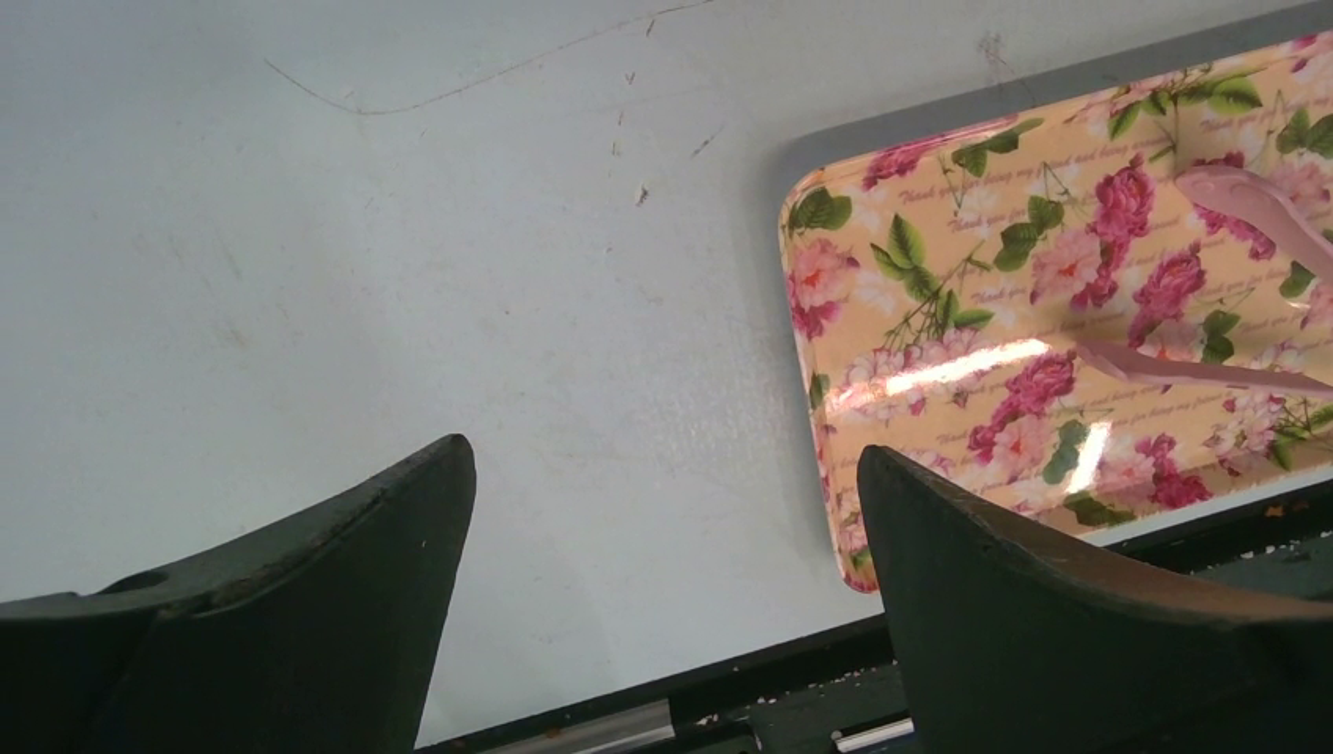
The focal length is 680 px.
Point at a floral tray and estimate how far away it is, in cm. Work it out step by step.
Location: (1002, 239)
Endpoints: (809, 387), (1291, 261)
Size in pixels = √((1291 - 809)² + (387 - 261)²) = 498 px
Actual size ≈ 23.5 cm
Distance from the camera = focal length · actual size / size in pixels = 680 · 23.5 / 498 = 32.1 cm
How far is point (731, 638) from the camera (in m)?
0.358
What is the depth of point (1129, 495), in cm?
35.0
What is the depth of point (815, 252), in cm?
28.7
